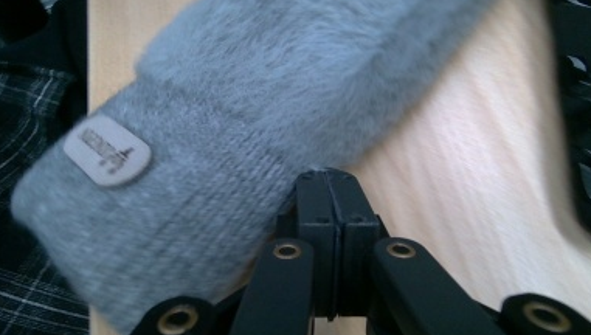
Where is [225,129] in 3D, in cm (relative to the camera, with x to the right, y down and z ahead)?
(-2.3, -1.2, 10.9)

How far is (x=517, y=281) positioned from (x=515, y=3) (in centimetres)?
11.3

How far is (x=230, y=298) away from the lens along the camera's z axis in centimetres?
6.6

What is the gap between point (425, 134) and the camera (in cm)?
12.5

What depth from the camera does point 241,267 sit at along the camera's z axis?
0.099 m

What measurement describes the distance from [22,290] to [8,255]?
24mm

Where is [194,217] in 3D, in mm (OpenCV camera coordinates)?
(-29, 15, 97)

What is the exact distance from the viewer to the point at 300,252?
69mm

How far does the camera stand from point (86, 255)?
0.096m

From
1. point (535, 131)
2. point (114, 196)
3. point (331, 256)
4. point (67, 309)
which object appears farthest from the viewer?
point (67, 309)

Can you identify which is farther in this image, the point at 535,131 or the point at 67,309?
the point at 67,309

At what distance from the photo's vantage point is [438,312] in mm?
53

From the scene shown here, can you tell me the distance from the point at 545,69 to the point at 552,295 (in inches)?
3.27

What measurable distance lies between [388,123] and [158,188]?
0.076 meters

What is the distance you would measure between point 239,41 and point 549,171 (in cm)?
11.9

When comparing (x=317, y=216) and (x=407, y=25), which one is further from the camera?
(x=407, y=25)

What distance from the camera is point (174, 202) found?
0.321 feet

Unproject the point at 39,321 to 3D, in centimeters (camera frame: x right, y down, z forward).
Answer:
(-14.4, 8.7, 18.6)

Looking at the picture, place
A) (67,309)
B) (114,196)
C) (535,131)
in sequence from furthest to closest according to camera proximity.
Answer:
(67,309) → (535,131) → (114,196)

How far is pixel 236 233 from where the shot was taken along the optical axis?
0.098 m

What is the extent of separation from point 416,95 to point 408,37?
0.069 feet

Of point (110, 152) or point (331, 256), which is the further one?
point (110, 152)

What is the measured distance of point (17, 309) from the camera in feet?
0.616
